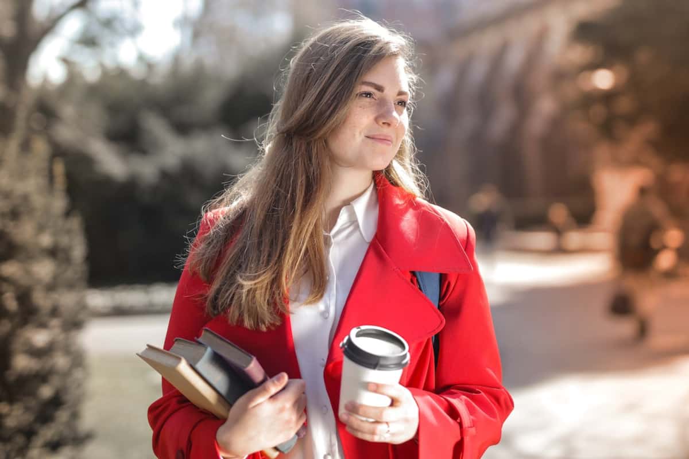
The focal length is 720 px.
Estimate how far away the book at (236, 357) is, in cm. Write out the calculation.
Edge pixels: (202, 330), (267, 379)
Physical size ~ 18.2 cm
Size in pixels = sqrt((267 - 202)**2 + (379 - 330)**2) = 81 px
Distance = focal length * physical size / size in pixels = 720 * 18.2 / 81 = 161.8 cm
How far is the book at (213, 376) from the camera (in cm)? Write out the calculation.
Edge pixels: (176, 338), (240, 397)
Physical size ~ 19.5 cm
Size in pixels = sqrt((240 - 176)**2 + (397 - 338)**2) = 87 px
Distance = focal length * physical size / size in pixels = 720 * 19.5 / 87 = 161.4 cm
